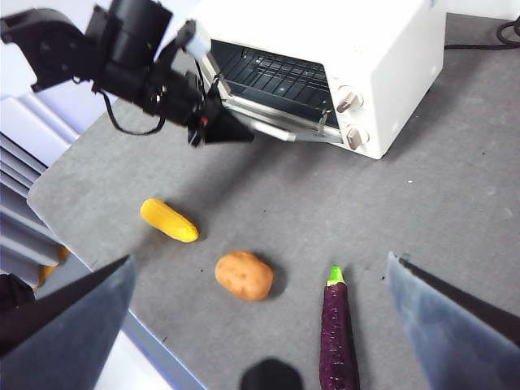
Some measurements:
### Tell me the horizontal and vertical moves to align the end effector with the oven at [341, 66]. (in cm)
right: 9.1, up: 5.6

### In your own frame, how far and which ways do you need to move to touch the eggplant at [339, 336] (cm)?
right: 8.9, down: 25.0, forward: 23.7

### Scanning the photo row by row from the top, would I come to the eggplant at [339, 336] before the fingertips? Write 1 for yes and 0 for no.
0

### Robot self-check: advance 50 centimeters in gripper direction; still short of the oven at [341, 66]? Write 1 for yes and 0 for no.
0

